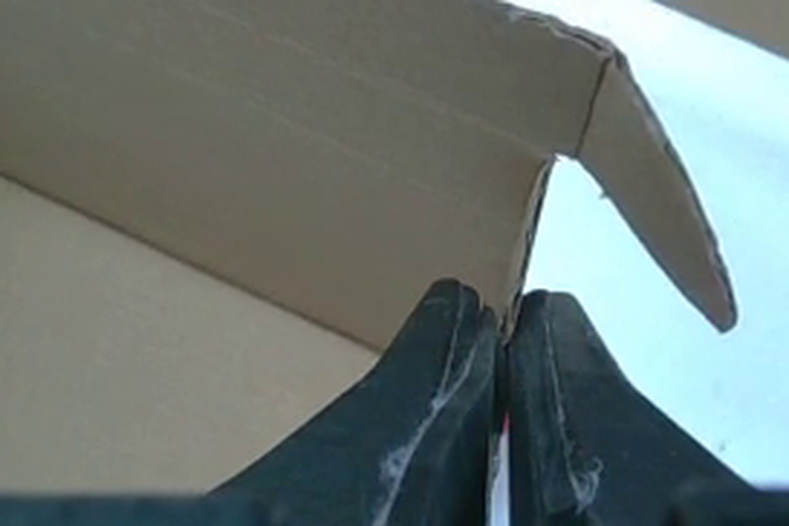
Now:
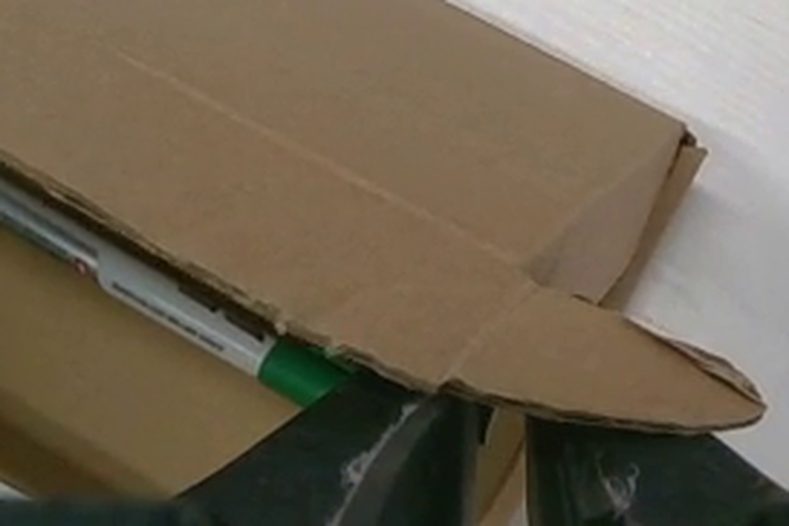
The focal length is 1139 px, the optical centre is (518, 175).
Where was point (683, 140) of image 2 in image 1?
hidden
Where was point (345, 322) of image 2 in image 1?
moved
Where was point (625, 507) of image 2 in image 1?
on the gripper
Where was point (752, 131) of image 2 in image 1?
hidden
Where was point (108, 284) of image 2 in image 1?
out of view
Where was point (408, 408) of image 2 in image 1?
on the gripper
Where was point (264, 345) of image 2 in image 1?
out of view
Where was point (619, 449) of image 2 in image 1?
on the gripper
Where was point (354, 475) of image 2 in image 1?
on the gripper
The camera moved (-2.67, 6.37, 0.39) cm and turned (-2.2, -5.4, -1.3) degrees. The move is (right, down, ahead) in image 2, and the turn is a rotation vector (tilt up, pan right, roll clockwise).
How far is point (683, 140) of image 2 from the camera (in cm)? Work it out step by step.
Same point in image 1: hidden, so can't triangulate
Depth by eye: about 26.9 cm
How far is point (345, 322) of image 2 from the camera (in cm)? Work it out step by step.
Same point in image 1: it moved, so can't triangulate
Depth by eye: about 10.7 cm
